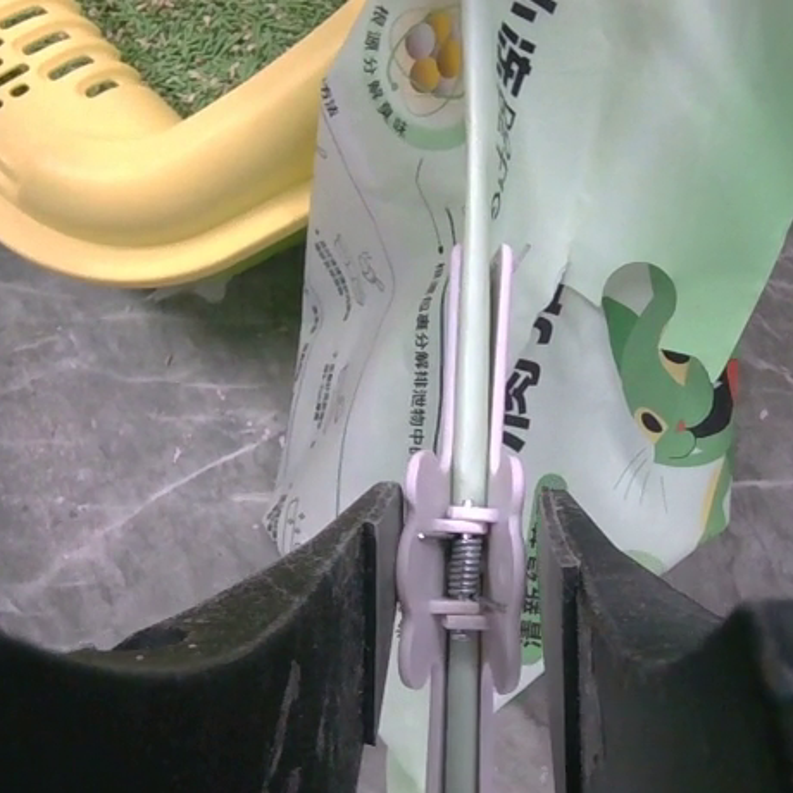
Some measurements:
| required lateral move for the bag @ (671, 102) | right |
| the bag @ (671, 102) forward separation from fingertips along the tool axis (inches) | 4.1 |
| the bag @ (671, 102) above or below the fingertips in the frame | above |
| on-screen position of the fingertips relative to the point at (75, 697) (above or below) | above |
